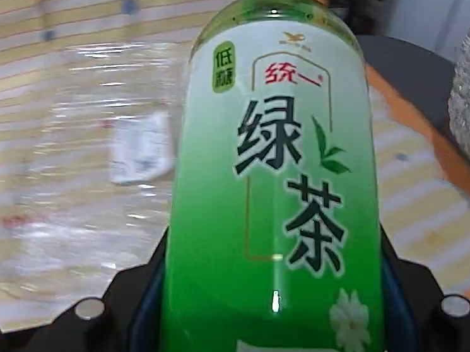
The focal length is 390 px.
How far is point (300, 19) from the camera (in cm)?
11.8
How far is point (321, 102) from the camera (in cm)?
10.2
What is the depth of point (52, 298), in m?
0.172
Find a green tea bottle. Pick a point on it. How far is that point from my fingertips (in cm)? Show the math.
Where the fingertips would meet: pixel (270, 240), depth: about 13.1 cm
Green tea bottle: pixel (272, 218), depth: about 8.5 cm
Ahead = object depth - fingertip depth = 8.5 - 13.1 = -4.6 cm
Right of the fingertips: about 0.1 cm
Down from the fingertips: about -1.7 cm
Distance = sqrt(ahead^2 + right^2 + down^2) = sqrt((-4.6)^2 + 0.1^2 + (-1.7)^2) = 4.9 cm
